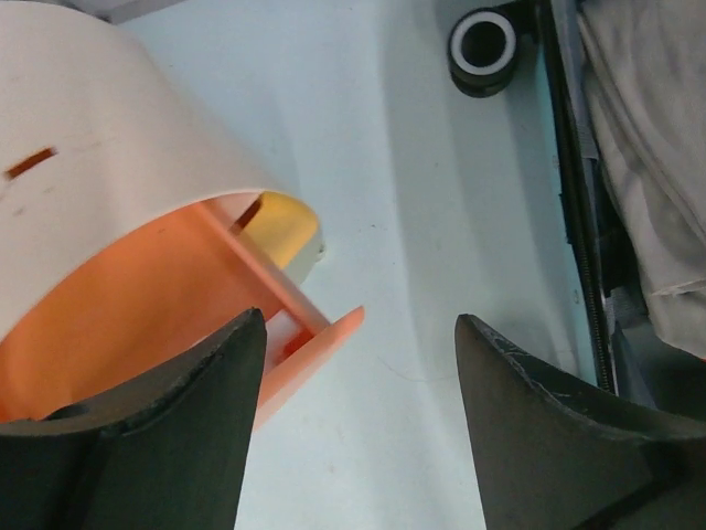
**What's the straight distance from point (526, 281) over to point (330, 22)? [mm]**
292 mm.

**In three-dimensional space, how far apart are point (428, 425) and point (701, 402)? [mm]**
196 mm.

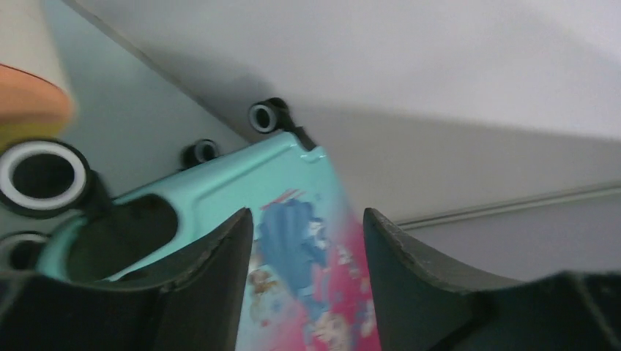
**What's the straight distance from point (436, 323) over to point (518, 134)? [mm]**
742 mm.

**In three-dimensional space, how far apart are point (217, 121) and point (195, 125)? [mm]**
57 mm.

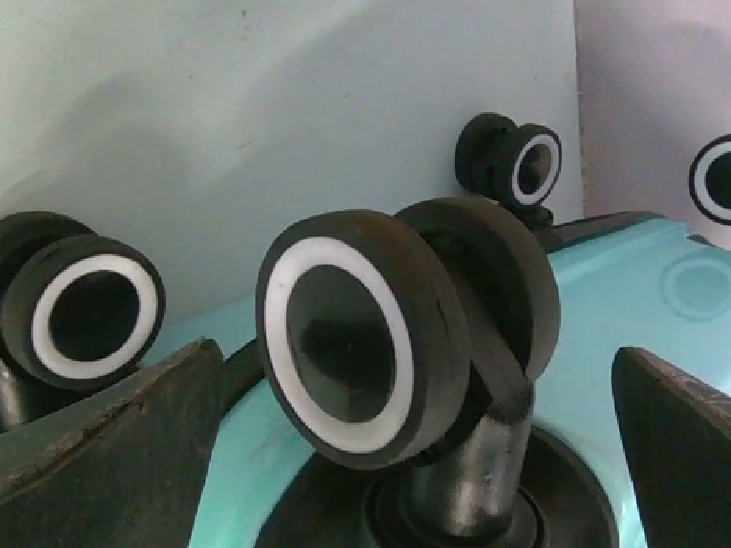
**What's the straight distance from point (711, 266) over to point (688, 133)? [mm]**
202 mm.

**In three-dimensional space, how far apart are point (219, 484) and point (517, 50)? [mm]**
369 mm.

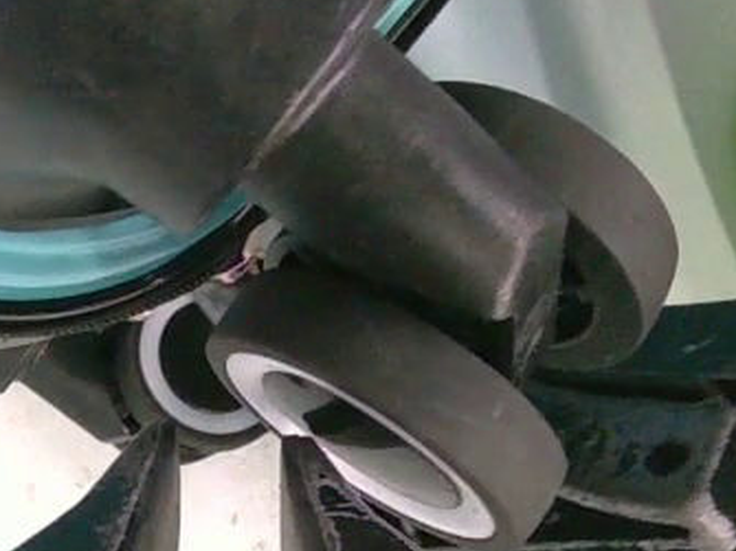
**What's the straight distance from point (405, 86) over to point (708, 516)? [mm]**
86 mm.

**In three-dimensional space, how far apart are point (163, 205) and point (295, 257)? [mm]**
22 mm.

